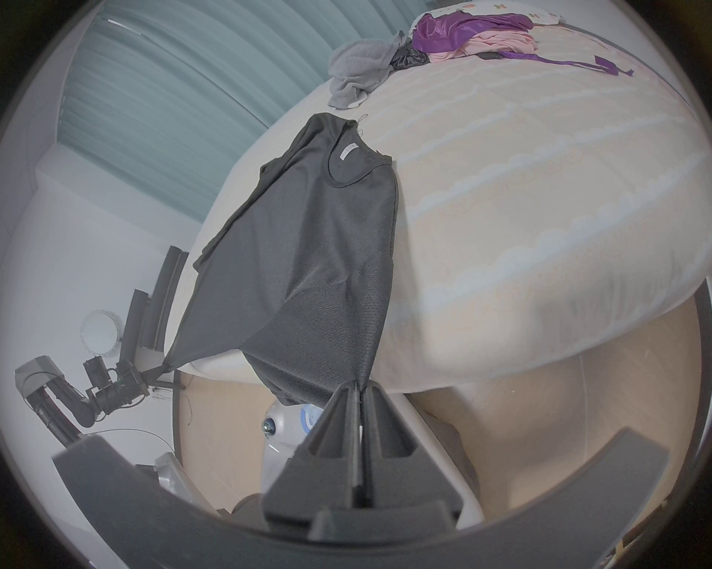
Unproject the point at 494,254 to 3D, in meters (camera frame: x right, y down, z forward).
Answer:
(0.091, -0.019, 0.107)

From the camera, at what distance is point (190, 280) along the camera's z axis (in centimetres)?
58.6

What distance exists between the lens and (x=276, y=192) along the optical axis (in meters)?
0.317

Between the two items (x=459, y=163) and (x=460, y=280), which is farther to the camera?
(x=459, y=163)

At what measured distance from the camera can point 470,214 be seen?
12.5cm

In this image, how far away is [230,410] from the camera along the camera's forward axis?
901 millimetres

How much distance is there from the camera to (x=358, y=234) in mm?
164

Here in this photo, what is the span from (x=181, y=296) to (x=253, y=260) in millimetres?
690

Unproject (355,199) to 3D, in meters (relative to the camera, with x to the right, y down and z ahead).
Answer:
(0.000, -0.086, 0.184)

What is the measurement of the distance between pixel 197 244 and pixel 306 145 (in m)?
0.822

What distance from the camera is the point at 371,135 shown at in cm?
23.9

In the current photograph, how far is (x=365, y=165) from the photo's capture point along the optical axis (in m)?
0.194

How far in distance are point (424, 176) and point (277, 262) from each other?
0.192 metres

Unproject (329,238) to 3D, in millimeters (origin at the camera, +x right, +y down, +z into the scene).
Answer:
(-25, -45, 184)

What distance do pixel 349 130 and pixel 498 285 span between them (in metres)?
0.321

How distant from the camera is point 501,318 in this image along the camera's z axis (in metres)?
0.098

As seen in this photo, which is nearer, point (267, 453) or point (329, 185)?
point (329, 185)

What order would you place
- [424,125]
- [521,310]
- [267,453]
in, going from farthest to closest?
[267,453] → [424,125] → [521,310]

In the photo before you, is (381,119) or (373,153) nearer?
(373,153)

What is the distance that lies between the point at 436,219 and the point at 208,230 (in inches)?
35.81

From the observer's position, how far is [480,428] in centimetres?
34.5

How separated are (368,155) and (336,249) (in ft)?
0.418

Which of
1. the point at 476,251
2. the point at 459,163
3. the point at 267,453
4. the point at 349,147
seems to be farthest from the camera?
the point at 267,453
